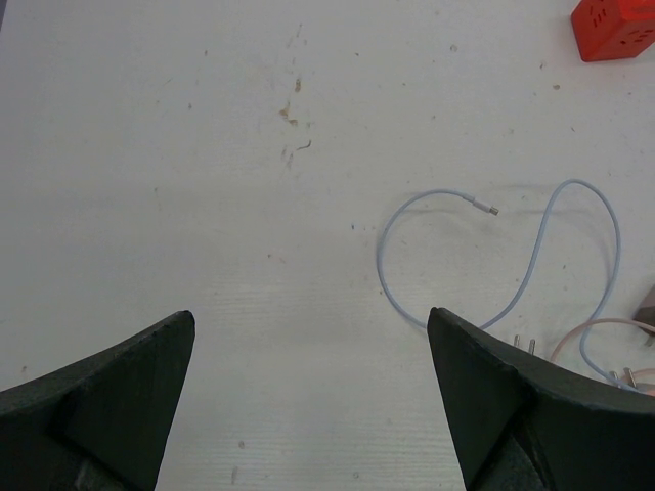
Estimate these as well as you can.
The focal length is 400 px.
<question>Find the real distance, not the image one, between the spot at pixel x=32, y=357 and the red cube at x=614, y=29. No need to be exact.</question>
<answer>581mm.</answer>
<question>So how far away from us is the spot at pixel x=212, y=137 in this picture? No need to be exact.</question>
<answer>378mm.</answer>
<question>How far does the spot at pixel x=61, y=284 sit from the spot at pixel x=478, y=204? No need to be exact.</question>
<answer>375mm.</answer>
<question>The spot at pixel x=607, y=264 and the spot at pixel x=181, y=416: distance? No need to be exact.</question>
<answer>383mm.</answer>
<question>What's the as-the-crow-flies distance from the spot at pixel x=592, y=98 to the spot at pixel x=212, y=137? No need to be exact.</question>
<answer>371mm.</answer>
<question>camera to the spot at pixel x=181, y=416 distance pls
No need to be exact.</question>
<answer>318mm.</answer>
